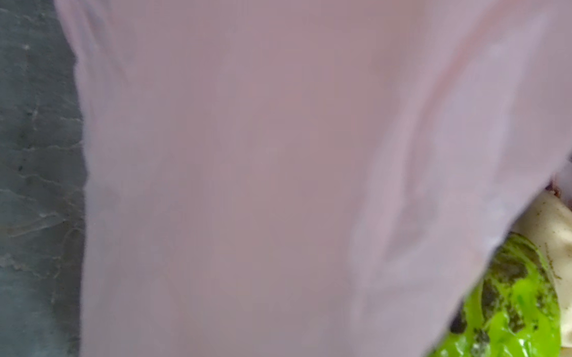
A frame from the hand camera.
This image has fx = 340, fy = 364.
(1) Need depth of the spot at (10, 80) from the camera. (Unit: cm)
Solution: 12.7
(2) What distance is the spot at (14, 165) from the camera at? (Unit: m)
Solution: 0.126
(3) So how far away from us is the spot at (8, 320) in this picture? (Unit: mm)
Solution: 122
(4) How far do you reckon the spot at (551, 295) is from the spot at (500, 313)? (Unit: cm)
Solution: 1.9
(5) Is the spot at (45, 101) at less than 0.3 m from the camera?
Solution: yes
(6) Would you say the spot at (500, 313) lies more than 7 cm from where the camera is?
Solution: yes
